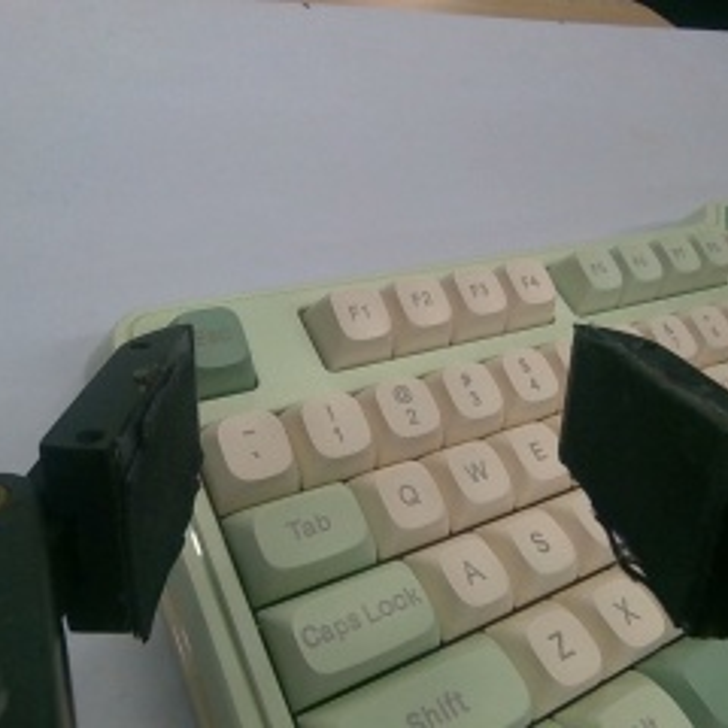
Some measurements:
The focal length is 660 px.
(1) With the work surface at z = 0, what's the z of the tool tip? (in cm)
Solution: 6.5 centimeters.
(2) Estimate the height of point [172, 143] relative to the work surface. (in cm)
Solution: 0.0 centimeters.
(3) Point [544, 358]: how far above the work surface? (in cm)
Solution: 3.6 centimeters.
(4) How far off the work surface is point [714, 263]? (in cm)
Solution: 3.8 centimeters.
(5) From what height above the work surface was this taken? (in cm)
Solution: 14.7 centimeters.
